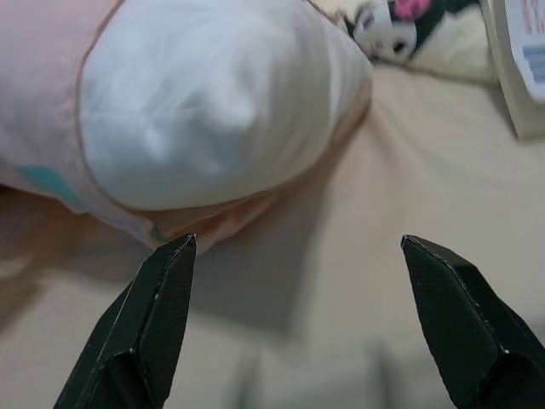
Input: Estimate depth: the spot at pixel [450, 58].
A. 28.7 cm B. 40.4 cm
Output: B
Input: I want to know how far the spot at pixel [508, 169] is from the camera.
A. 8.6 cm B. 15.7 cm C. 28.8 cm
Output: C
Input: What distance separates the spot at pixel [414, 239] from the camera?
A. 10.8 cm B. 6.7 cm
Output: A
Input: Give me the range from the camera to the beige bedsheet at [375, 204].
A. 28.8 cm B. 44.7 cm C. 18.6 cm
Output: A
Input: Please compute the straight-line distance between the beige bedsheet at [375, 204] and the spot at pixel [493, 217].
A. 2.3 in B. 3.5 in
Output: B
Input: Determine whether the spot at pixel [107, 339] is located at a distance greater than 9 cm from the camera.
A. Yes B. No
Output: B
